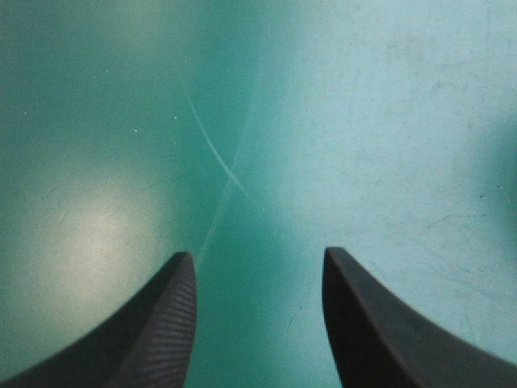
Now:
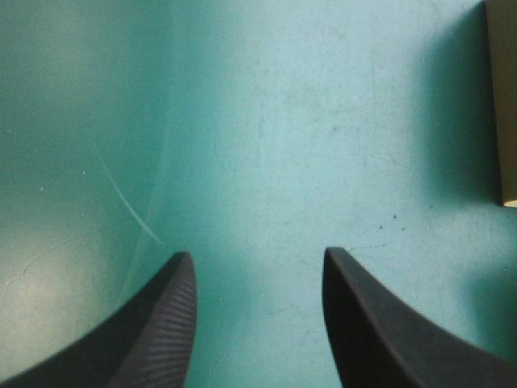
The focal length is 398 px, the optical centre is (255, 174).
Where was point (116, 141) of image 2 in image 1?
[205, 87]
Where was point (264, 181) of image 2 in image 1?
[355, 138]
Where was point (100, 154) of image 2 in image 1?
[189, 99]
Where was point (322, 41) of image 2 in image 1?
out of view
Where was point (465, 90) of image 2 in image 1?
out of view
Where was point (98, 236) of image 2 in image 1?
[185, 181]
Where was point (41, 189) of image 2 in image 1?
[132, 130]
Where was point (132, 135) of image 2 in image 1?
[221, 81]
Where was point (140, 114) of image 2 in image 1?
[229, 59]
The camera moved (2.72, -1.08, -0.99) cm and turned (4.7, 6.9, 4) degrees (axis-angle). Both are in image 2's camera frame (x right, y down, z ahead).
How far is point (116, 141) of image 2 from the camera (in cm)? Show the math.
In image 1: (205, 87)
Lens distortion: small
Without the rotation = (205, 87) rotated by (-4.7, -6.9, -4) degrees = (151, 124)
Disparity in x = 151 - 116 = 35 px
Pixels from centre = 151 - 255 = -104 px
Depth = (focal length × move right - pixels from centre × move ahead) / disparity = (398 × 2.72 - (-104) × (-0.99)) / 35 = (1082.56 - 102.96) / 35 = 979.6 / 35 = 28.0 cm
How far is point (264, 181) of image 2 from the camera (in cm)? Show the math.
In image 1: (355, 138)
Lens distortion: small
Without the rotation = (355, 138) rotated by (-4.7, -6.9, -4) degrees = (303, 166)
Disparity in x = 303 - 264 = 39 px
Pixels from centre = 303 - 255 = 48 px
Depth = (focal length × move right - pixels from centre × move ahead) / disparity = (398 × 2.72 - 48 × (-0.99)) / 39 = (1082.56 - (-47.52)) / 39 = 1130.08 / 39 = 29.0 cm
